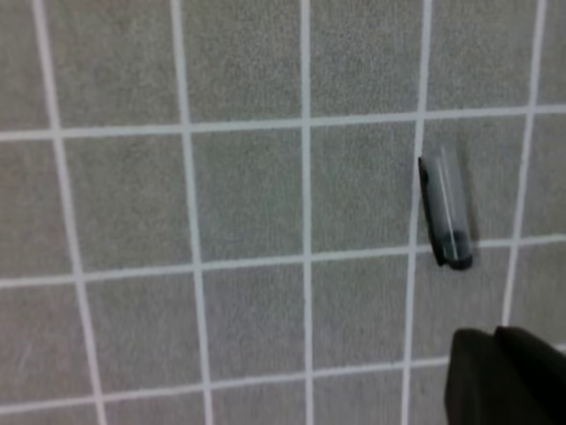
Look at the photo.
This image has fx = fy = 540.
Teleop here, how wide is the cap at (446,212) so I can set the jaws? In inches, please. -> about 0.6 in
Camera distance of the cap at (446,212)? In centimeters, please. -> about 18.6 cm
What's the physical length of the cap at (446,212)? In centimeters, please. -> about 4.3 cm
